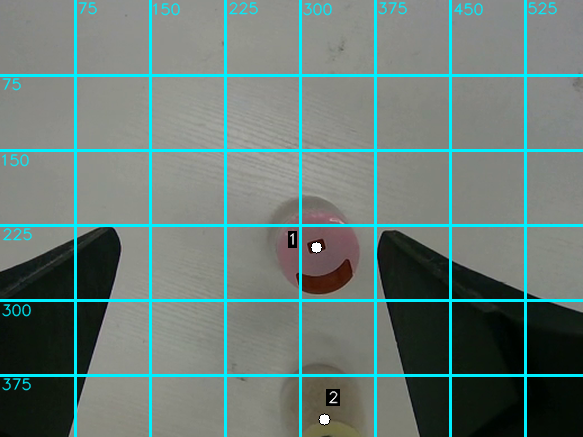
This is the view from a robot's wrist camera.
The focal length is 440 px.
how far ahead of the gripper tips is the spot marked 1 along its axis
4.8 centimetres

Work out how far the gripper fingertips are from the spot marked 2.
18.4 centimetres

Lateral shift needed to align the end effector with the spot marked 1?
right by 3.4 centimetres

